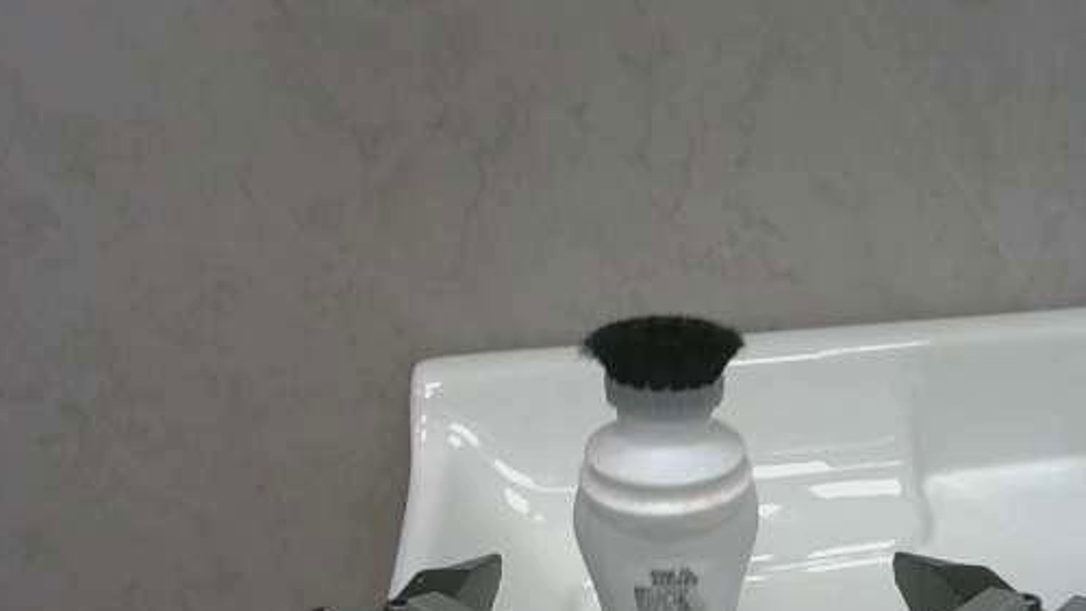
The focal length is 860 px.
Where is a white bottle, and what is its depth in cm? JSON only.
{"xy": [667, 499], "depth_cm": 18.1}
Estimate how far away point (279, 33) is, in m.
0.315
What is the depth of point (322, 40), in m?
0.318
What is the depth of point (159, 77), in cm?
31.5
